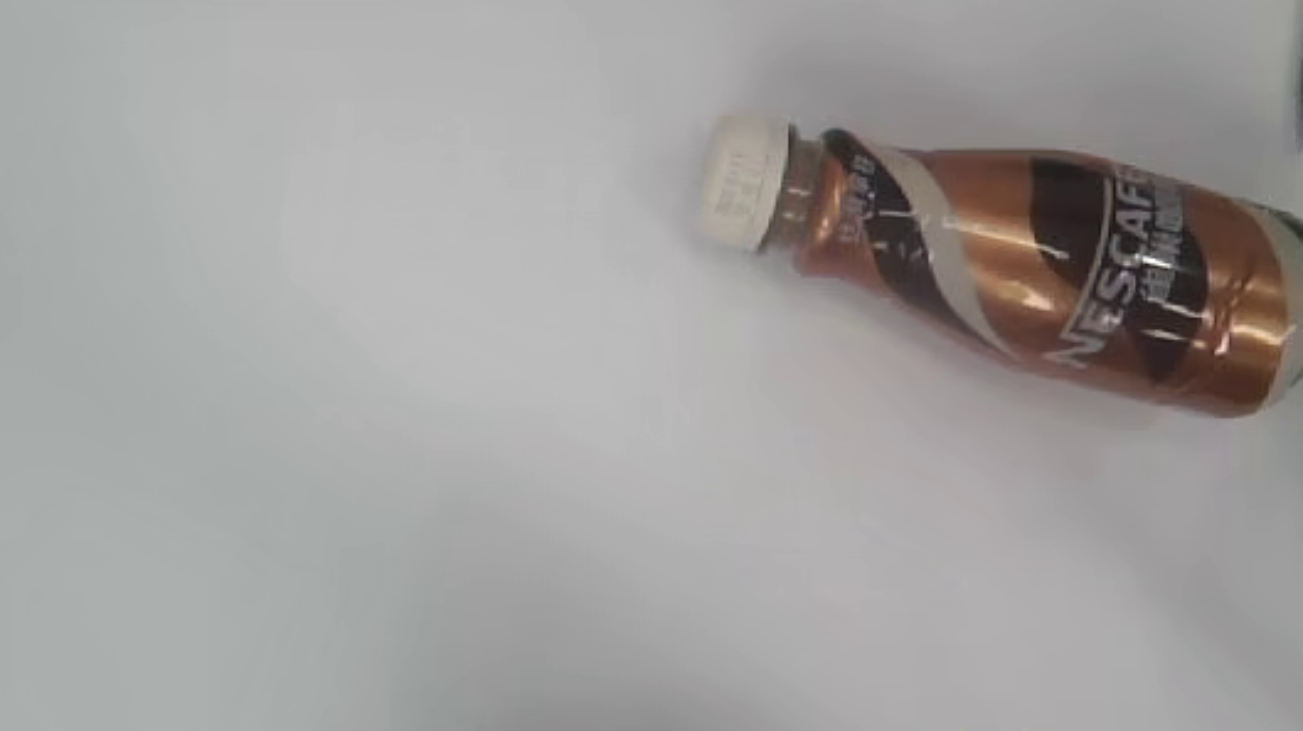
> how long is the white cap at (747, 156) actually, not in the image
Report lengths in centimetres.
3 cm
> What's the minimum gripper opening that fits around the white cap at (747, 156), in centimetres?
2 cm
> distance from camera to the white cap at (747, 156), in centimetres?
30 cm
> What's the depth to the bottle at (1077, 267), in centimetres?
30 cm
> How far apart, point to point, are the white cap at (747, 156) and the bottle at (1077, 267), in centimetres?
9 cm
